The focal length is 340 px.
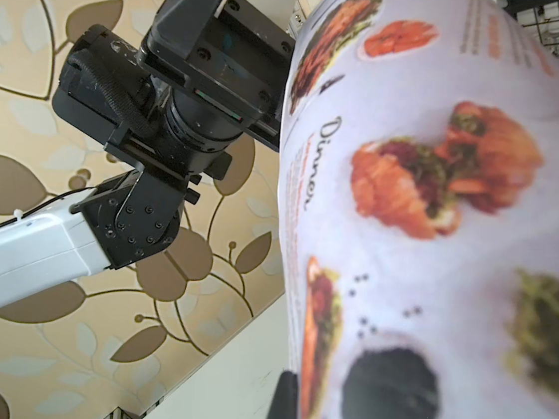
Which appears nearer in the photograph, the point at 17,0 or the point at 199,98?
the point at 199,98

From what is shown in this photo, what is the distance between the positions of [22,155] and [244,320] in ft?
1.779

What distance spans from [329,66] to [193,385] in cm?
71.0

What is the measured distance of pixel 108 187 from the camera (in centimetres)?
30.2

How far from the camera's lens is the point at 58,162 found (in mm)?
638

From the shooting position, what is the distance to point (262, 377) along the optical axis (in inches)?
23.46

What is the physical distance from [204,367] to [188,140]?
578mm

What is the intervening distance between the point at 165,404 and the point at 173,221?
540mm

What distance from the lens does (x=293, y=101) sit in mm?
117

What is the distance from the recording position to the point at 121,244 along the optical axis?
29.1 cm

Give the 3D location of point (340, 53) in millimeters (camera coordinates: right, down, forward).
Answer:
(19, -44, 99)

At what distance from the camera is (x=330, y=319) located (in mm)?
67

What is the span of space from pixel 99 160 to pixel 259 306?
45.9 cm

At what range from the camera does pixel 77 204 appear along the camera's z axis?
0.282 m

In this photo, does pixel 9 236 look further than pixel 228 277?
No

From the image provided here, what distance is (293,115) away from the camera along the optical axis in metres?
0.110

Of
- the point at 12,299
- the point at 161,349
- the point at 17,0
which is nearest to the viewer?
the point at 12,299

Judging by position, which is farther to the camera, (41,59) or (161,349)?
(161,349)

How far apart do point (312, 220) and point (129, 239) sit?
0.829 feet

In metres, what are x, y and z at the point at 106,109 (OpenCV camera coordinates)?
(-0.128, -0.069, 0.254)

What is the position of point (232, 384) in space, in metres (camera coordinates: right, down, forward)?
(-0.082, 0.296, 0.625)

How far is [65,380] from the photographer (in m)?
0.690

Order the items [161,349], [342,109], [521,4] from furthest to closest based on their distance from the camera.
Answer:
[161,349]
[521,4]
[342,109]
